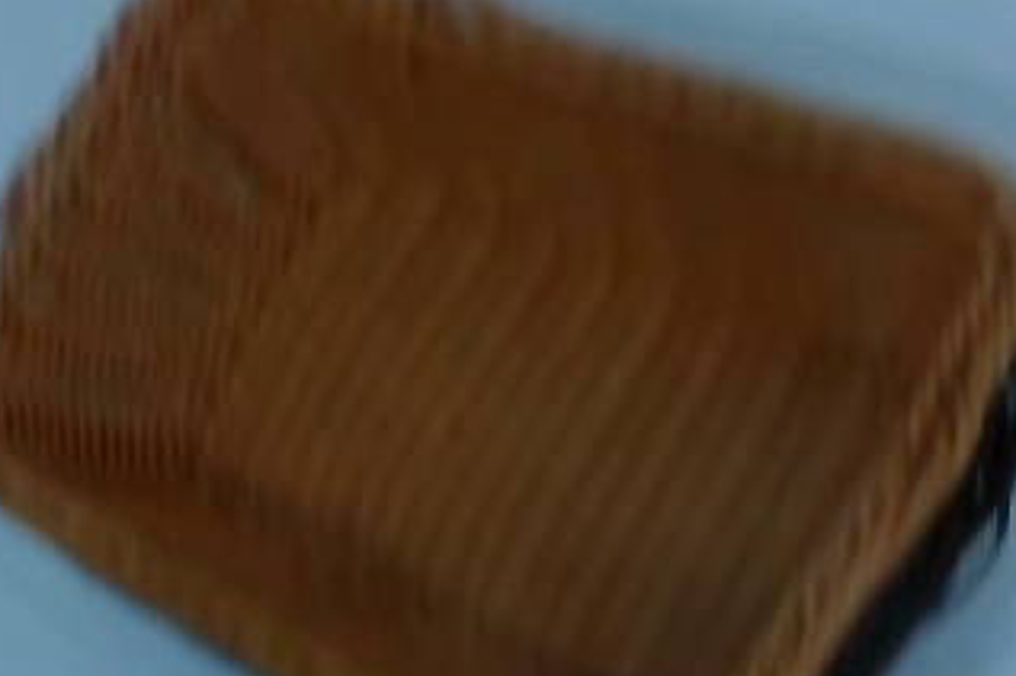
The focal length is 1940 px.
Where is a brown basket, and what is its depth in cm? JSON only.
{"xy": [514, 376], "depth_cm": 65.7}
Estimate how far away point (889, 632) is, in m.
0.54
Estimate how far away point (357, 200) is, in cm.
69.1
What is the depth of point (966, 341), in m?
0.50
